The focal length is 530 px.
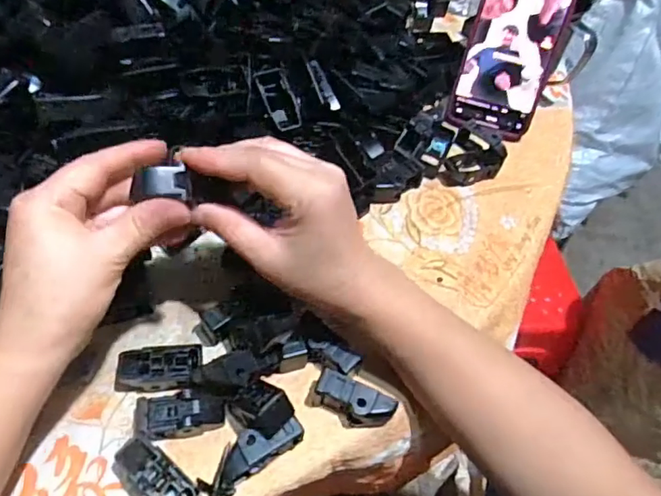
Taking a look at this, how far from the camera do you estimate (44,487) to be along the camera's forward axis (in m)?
0.294

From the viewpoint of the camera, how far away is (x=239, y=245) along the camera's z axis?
11.45 inches

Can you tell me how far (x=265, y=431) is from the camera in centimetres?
30.2

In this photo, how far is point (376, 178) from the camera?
1.373 ft

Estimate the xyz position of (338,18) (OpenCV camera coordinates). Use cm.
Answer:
(0.7, -20.5, 46.8)

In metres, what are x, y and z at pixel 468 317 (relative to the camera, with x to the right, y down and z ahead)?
(0.098, 0.049, 0.385)

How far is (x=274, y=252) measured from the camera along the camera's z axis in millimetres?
289

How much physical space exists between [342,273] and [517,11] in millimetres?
306

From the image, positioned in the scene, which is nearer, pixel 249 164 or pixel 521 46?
pixel 249 164

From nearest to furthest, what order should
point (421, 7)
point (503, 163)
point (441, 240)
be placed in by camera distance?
point (441, 240)
point (503, 163)
point (421, 7)

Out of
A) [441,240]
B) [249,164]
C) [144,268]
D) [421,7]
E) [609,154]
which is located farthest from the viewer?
[609,154]

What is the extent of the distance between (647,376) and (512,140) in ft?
1.213

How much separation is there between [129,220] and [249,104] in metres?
0.157

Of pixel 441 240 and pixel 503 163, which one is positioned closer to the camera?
pixel 441 240

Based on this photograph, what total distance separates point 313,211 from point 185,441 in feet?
0.526

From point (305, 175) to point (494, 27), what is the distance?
0.285 m

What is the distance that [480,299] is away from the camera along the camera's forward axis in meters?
0.393

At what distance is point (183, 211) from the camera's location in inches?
10.55

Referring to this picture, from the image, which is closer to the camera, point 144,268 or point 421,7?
point 144,268

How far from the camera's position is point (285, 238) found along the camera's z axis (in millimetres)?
287

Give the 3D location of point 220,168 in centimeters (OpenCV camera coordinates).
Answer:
(-5.7, -4.1, 27.0)

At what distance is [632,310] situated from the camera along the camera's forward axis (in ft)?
2.076

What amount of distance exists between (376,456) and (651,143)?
77.7 centimetres
